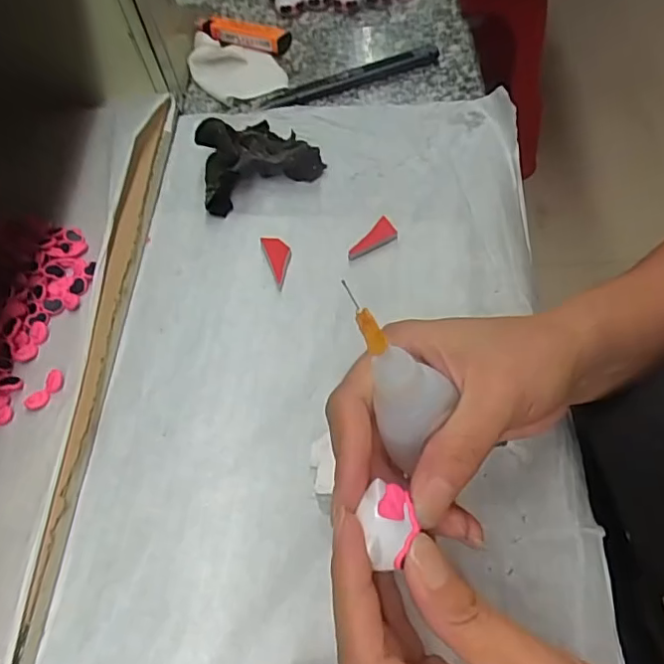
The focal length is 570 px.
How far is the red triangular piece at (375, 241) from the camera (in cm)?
34.6
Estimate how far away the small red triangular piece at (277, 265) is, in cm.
34.7
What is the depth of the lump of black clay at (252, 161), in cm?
37.8
